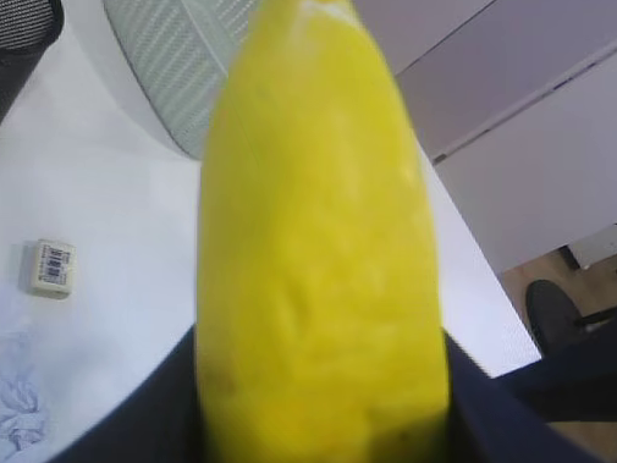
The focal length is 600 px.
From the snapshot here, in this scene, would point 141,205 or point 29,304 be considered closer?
point 29,304

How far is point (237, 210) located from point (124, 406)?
3.3 centimetres

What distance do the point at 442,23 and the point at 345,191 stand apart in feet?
6.46

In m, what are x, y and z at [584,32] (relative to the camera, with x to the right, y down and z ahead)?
(0.728, -0.526, 1.579)

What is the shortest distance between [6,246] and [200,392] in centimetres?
30.9

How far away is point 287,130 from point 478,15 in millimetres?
1941

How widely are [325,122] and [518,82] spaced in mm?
1782

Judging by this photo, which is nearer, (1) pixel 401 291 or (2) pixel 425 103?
(1) pixel 401 291

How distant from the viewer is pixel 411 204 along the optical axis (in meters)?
0.08

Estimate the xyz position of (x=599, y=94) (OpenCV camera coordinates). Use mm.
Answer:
(756, -356, 1562)

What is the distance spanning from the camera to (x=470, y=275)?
0.69m

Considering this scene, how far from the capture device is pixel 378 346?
8.1cm

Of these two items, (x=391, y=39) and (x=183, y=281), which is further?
(x=391, y=39)

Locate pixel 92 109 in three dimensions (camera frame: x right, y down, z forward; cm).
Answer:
(-15.9, -9.0, 43.9)

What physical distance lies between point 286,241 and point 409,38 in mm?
2010

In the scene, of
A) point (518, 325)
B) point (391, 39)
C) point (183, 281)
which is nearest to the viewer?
point (183, 281)

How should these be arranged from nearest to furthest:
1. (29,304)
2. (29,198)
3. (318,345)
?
(318,345), (29,304), (29,198)

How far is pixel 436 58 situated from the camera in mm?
1934

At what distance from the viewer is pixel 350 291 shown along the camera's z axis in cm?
7.9

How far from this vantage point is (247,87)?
83 mm

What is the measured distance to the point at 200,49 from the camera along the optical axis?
1.353ft

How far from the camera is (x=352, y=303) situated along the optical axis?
0.259ft

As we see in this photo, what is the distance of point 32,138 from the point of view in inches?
15.57
